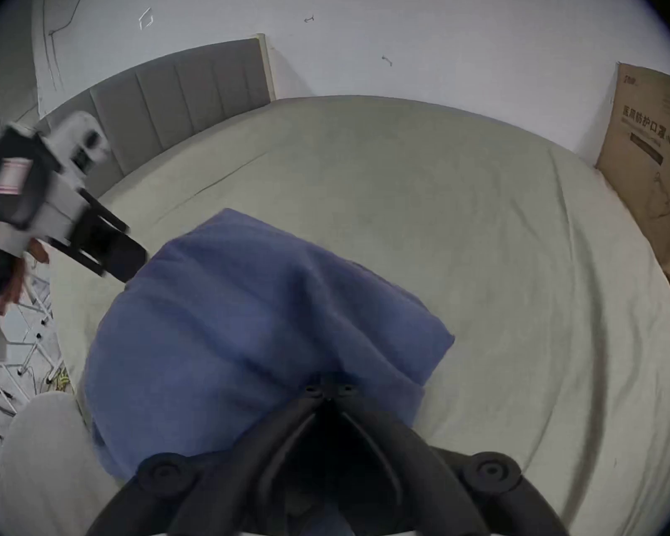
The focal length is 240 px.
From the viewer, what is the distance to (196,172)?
39.0 centimetres

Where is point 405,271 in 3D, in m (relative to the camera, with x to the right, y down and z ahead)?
(0.057, 0.003, 0.187)

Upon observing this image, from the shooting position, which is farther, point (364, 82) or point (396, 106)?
point (364, 82)

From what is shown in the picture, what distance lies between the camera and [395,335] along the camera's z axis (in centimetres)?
12.4

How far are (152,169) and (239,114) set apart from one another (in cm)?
54.8

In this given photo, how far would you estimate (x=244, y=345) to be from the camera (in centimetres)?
10.9

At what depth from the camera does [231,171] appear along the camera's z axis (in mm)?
359

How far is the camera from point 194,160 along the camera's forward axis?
1.475 ft

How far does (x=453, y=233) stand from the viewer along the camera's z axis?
0.215m

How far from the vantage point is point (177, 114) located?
0.612 m

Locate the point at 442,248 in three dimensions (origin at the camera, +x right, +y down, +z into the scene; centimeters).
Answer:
(9.8, -1.8, 20.2)

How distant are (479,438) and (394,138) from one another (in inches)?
18.12

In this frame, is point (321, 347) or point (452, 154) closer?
point (321, 347)

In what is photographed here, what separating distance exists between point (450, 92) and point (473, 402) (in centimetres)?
100.1

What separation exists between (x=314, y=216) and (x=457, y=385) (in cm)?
20.1

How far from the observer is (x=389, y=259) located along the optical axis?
0.197 metres

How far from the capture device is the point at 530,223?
8.75 inches

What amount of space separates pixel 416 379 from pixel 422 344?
0.067ft

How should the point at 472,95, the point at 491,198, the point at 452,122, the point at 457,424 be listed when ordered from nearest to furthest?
the point at 457,424 → the point at 491,198 → the point at 452,122 → the point at 472,95

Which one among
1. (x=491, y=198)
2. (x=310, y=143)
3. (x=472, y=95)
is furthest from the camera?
(x=472, y=95)

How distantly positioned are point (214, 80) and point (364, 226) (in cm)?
97.2

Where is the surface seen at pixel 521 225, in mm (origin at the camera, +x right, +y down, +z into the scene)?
(218, -52, 221)

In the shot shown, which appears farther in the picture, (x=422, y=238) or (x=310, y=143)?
(x=310, y=143)
